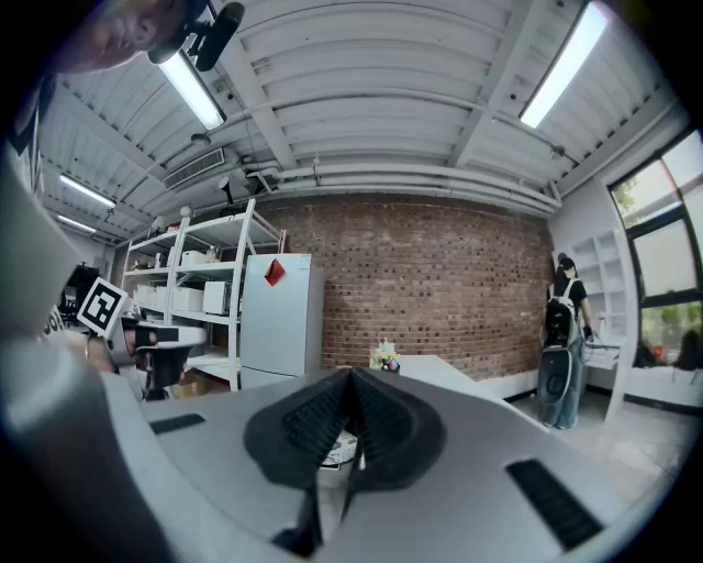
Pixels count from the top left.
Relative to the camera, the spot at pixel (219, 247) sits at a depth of 1.78m.
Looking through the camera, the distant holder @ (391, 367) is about 0.79m away.
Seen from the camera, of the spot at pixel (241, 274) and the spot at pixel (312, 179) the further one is the spot at pixel (312, 179).
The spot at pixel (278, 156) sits 1.44m from the camera.
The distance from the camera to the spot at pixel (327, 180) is 1.63m.
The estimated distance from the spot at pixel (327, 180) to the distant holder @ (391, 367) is 1.82m.
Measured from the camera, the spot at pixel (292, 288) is 1.10m away.
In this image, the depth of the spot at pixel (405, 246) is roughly 1.72m.
